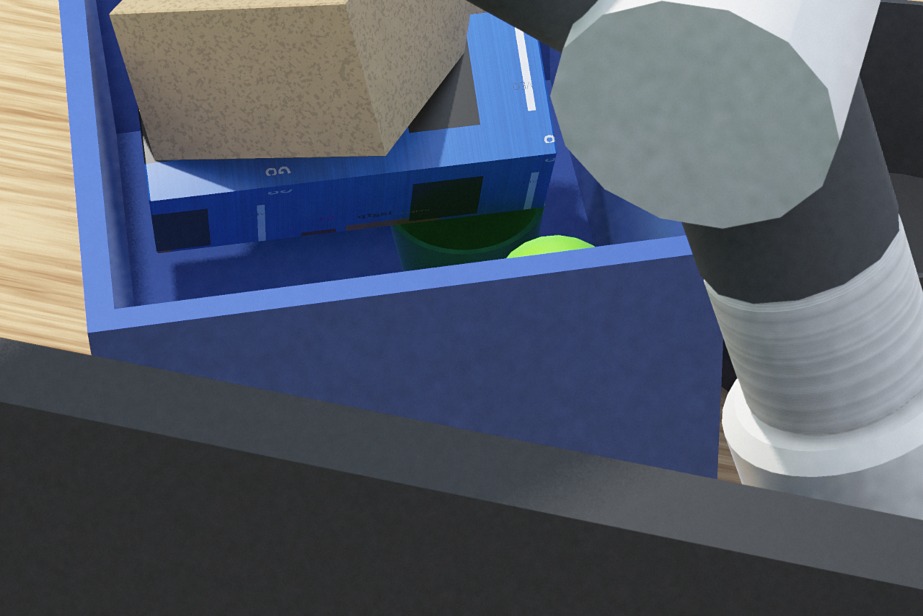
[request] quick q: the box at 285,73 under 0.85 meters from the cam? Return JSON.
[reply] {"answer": false}
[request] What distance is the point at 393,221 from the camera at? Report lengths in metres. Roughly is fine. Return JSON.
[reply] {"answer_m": 1.4}
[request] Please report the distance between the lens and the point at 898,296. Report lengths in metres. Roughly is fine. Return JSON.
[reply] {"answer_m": 0.8}
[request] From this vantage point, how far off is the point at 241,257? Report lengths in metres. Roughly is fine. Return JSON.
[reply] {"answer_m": 1.5}
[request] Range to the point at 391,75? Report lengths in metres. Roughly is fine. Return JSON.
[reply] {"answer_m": 1.3}
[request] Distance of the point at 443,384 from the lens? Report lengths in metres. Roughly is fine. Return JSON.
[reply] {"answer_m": 1.2}
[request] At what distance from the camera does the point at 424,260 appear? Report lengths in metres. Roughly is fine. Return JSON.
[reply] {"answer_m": 1.4}
